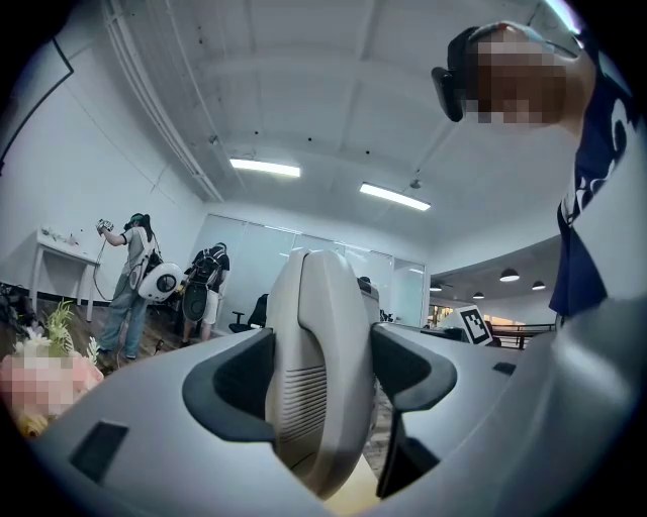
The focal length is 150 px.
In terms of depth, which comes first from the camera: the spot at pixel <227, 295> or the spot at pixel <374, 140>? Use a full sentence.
Between the spot at pixel <227, 295> and the spot at pixel <374, 140>, the one closer to the camera is the spot at pixel <374, 140>.
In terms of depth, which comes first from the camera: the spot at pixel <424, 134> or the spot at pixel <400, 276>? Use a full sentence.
Between the spot at pixel <424, 134> and the spot at pixel <400, 276>, the one closer to the camera is the spot at pixel <424, 134>.
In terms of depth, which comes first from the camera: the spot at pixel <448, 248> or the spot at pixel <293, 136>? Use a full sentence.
Between the spot at pixel <448, 248> and the spot at pixel <293, 136>, the one closer to the camera is the spot at pixel <293, 136>.
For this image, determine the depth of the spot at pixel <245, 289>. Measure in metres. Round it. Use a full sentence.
The range from the camera to the spot at pixel <245, 289> is 3.1 meters.
